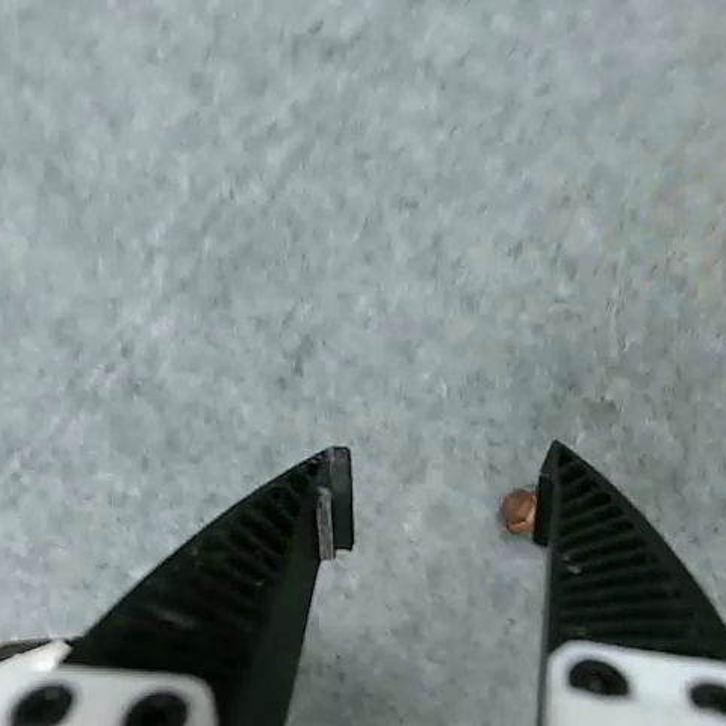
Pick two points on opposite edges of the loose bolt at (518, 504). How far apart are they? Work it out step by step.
Real span ~ 1.8 cm
Opposite edges: (518, 489), (518, 533)
Span in the image = 533 - 489 = 44 px
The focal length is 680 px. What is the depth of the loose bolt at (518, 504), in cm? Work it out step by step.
Distance = focal length * real span / span in the image = 680 * 1.8 / 44 = 27.8 cm
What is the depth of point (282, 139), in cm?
26.1
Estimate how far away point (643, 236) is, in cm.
28.9
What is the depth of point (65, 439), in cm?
26.3
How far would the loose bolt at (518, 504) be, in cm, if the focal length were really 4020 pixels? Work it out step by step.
Distance = focal length * real span / span in the image = 4020 * 1.8 / 44 = 164.5 cm
